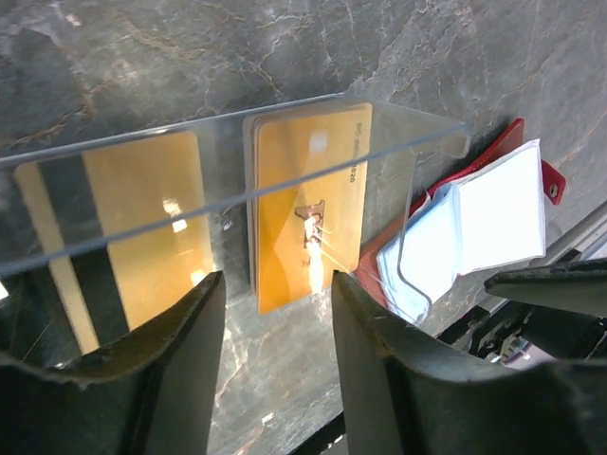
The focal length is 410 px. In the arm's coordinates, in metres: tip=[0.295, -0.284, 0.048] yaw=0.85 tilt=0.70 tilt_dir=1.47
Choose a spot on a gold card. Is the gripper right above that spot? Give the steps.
Gold card: at (308, 215)
Spot straight below the gripper: (224, 233)
Error right in the image ≈ 0.031 m
Error up in the image ≈ 0.007 m
Image right, in the arm's axes = (cos(yaw), sin(yaw)) = (cos(0.85), sin(0.85)) = (0.660, 0.751)
Image up, in the arm's axes = (-sin(yaw), cos(yaw)) = (-0.751, 0.660)
Move = error right · image right + error up · image up = 0.031 · (0.660, 0.751) + 0.007 · (-0.751, 0.660) = (0.015, 0.028) m
Goal = tip + move = (0.295, -0.284) + (0.015, 0.028) = (0.310, -0.256) m
Distance to move = √(0.015² + 0.028²) = 0.032 m
Lined up (within 0.02 m)? 0.032 ≥ 0.02, so no
